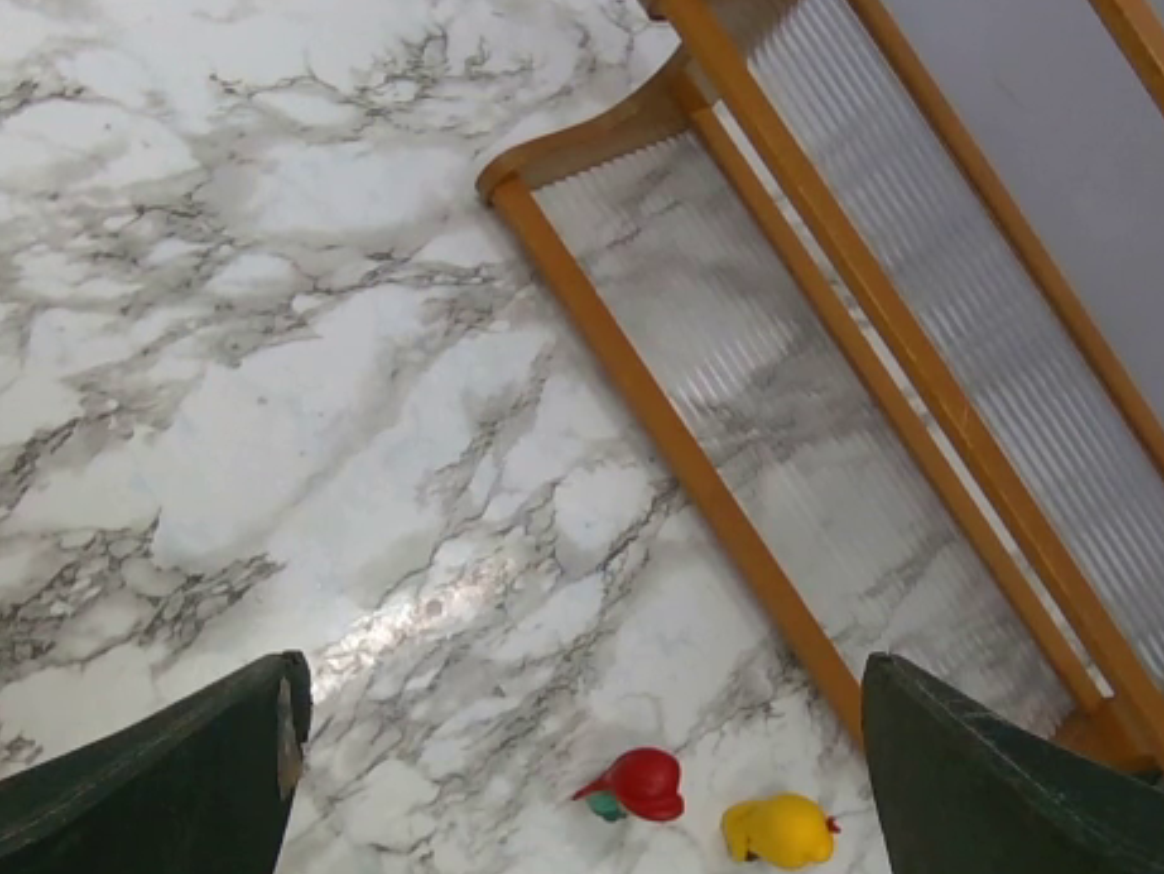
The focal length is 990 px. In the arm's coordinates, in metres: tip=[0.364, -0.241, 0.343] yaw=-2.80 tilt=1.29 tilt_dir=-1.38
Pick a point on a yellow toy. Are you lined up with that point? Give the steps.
Yellow toy: at (781, 829)
Going straight down, the gripper lands at: (259, 844)
Offset right in the picture: about 0.236 m
Offset up in the picture: about 0.014 m
Picture right, in the arm's axes = (cos(yaw), sin(yaw)) = (cos(-2.80), sin(-2.80)) = (-0.942, -0.335)
Picture up, in the arm's axes = (-sin(yaw), cos(yaw)) = (0.335, -0.942)
Move = offset right * picture right + offset up * picture up = 0.236 * (-0.942, -0.335) + 0.014 * (0.335, -0.942) = (-0.218, -0.092) m
New position = tip + move = (0.364, -0.241) + (-0.218, -0.092) = (0.146, -0.333) m
Length of the move = sqrt((-0.218)^2 + (-0.092)^2) = 0.237 m
Lined up (within 0.02 m)? 0.237 >= 0.02, so no
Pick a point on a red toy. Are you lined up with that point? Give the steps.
Red toy: at (642, 779)
Going straight down, the gripper lands at: (259, 844)
Offset right in the picture: about 0.159 m
Offset up in the picture: about 0.034 m
Picture right, in the arm's axes = (cos(yaw), sin(yaw)) = (cos(-2.80), sin(-2.80)) = (-0.942, -0.335)
Picture up, in the arm's axes = (-sin(yaw), cos(yaw)) = (0.335, -0.942)
Move = offset right * picture right + offset up * picture up = 0.159 * (-0.942, -0.335) + 0.034 * (0.335, -0.942) = (-0.138, -0.085) m
New position = tip + move = (0.364, -0.241) + (-0.138, -0.085) = (0.226, -0.326) m
Length of the move = sqrt((-0.138)^2 + (-0.085)^2) = 0.162 m
Lined up (within 0.02 m)? 0.162 >= 0.02, so no
